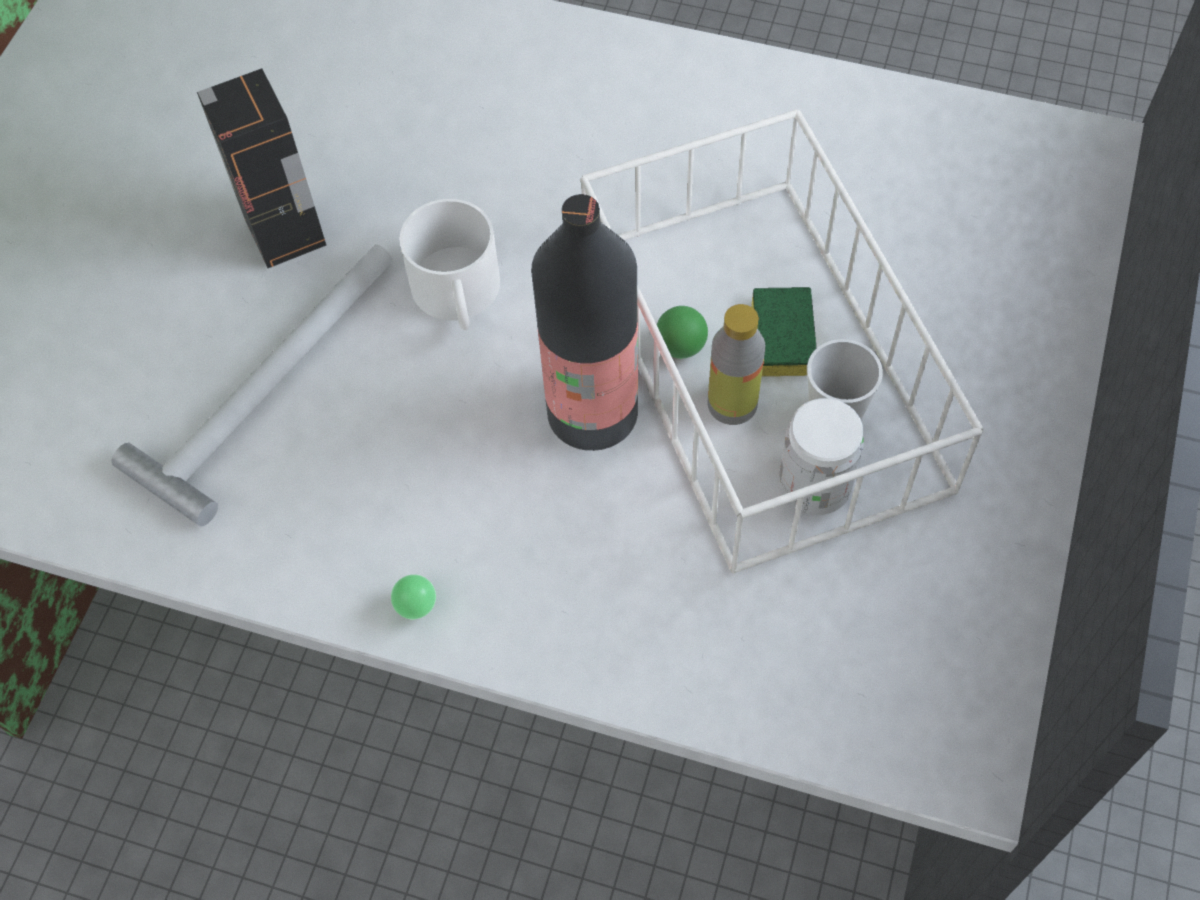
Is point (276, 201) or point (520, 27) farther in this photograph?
point (520, 27)

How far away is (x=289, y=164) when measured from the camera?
1.422 metres

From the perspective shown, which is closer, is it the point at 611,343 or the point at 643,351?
the point at 611,343

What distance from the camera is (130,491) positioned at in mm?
1409

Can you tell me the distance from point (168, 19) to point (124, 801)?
106.0cm

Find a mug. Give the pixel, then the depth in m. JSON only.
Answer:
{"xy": [446, 249], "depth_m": 1.532}

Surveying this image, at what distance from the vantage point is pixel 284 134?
4.552ft

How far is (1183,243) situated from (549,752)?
1207 mm

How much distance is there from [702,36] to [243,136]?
1.850 feet

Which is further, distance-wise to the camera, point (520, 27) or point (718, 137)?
point (520, 27)

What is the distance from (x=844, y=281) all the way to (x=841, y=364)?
134 mm

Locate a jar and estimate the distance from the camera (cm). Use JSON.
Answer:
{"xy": [821, 453], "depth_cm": 128.9}

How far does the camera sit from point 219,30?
1694 mm

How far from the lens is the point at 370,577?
1360 mm

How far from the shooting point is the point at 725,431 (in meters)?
1.424

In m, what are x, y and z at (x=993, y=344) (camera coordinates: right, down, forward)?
(0.386, -0.103, 1.464)

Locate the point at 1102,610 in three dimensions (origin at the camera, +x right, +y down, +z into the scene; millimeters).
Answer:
(378, 121, 1125)

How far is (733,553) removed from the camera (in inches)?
51.89

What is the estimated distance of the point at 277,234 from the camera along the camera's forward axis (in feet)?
4.903
